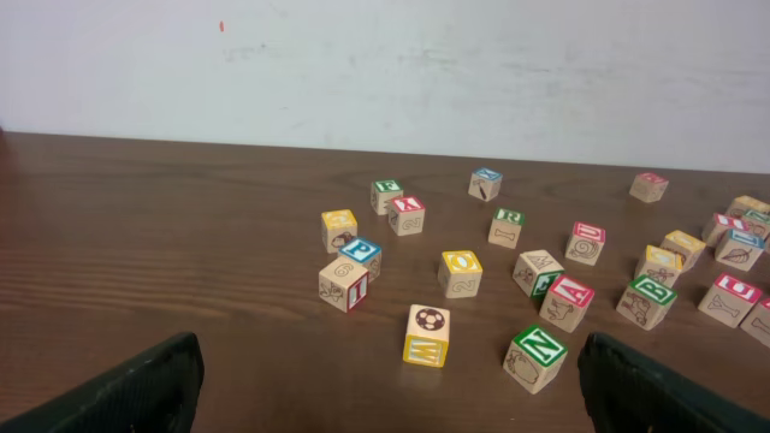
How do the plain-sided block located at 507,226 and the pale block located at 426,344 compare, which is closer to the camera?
The pale block.
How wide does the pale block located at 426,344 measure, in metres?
About 0.028 m.
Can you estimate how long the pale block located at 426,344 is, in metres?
About 0.041 m.
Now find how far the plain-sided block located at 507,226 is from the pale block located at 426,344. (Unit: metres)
About 0.186 m.
